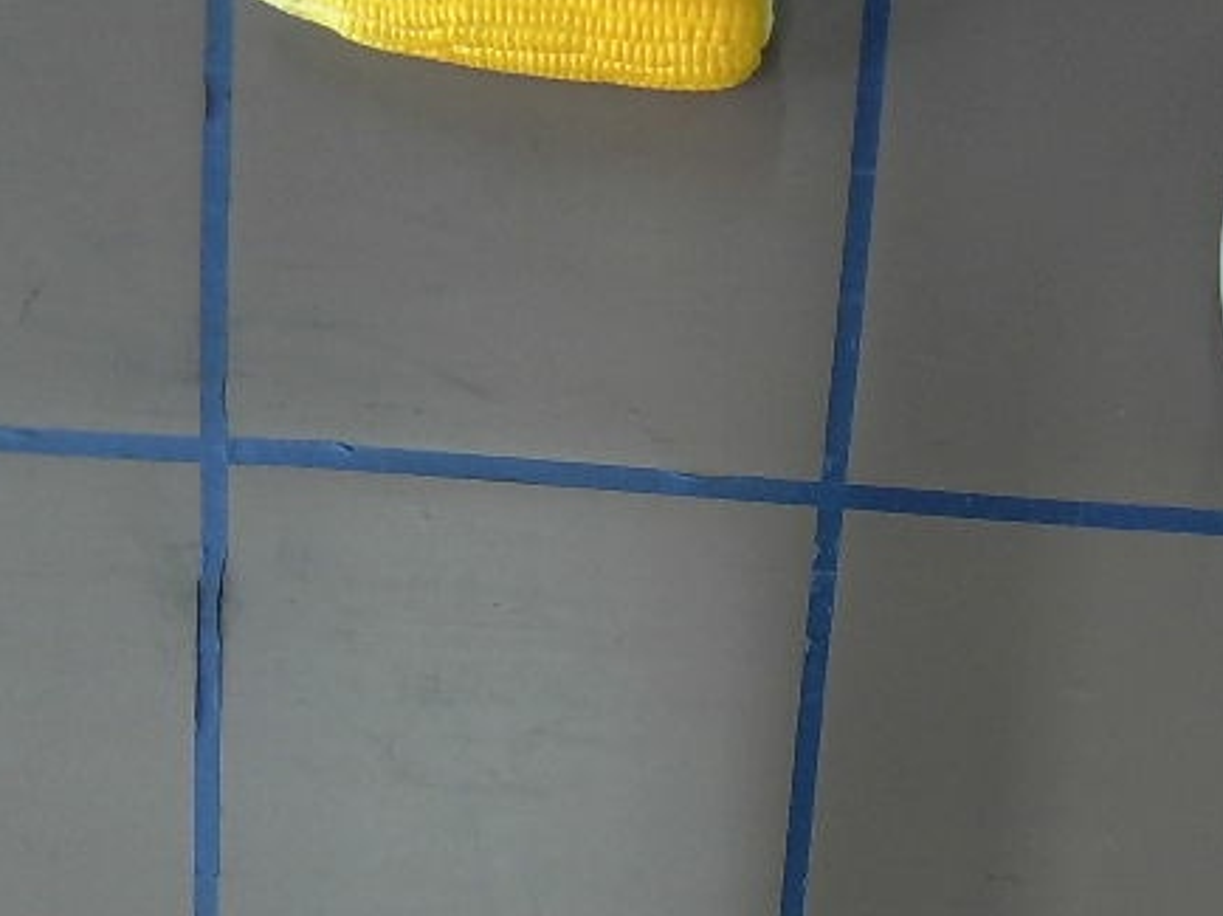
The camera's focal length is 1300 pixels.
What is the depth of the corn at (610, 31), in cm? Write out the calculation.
Real size ≈ 15.2 cm
Opposite edges: (333, 31), (770, 31)
Size in pixels = 770 − 333 = 437 px
Distance from the camera = focal length × real size / size in pixels = 1300 × 15.2 / 437 = 45.2 cm
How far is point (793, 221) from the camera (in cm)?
49.3
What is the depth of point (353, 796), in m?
0.53
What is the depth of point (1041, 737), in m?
0.53
